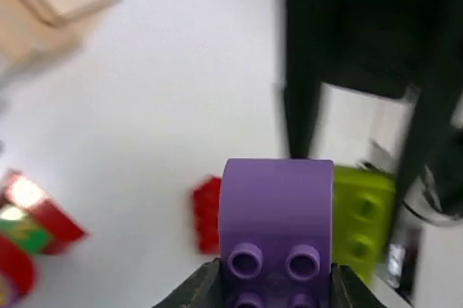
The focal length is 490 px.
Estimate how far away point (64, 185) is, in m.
0.37
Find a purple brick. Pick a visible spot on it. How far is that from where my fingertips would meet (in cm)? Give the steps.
Where the fingertips would meet: pixel (276, 275), depth ≈ 14.9 cm
Purple brick: pixel (276, 210), depth ≈ 13.4 cm
Ahead = object depth - fingertip depth = 13.4 - 14.9 = -1.5 cm
Right of the fingertips ≈ 0.1 cm
Down from the fingertips ≈ -2.0 cm
Total distance = √(ahead² + right² + down²) = √((-1.5)² + 0.1² + (-2.0)²) = 2.5 cm
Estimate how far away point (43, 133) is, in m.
0.37
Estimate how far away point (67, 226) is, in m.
0.33
